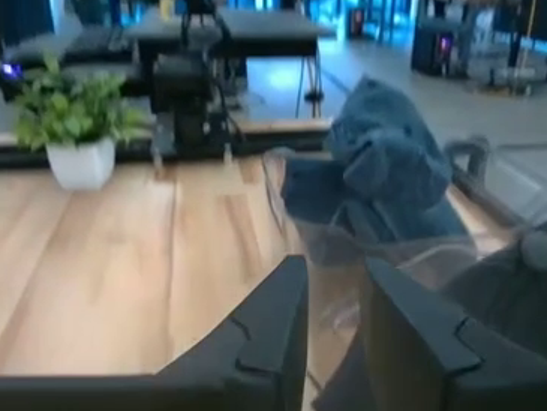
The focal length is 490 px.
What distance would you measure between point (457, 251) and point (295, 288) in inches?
10.99

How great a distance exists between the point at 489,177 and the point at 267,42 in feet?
1.914

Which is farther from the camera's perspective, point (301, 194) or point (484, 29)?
point (484, 29)

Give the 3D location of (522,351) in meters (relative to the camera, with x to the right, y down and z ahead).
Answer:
(0.034, 0.020, 0.065)

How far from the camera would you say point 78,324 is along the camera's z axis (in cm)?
42.8

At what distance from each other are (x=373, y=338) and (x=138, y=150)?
0.695 metres

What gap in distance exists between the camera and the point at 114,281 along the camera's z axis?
0.484 meters

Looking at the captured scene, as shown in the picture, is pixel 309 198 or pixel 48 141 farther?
pixel 48 141

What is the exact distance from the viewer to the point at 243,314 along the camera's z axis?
76 millimetres

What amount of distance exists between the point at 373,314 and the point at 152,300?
1.276 feet

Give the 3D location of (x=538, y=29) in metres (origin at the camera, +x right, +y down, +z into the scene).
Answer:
(2.167, -1.436, 3.824)

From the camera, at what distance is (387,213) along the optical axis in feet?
1.276

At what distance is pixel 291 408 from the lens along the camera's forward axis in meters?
0.078

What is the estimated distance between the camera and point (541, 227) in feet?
0.710

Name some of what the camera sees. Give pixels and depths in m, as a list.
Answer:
- small potted plant (80, 116): 0.587 m
- blue hat (393, 159): 0.363 m

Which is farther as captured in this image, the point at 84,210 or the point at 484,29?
the point at 484,29

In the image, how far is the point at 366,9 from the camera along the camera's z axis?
465.4 cm

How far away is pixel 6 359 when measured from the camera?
0.393m
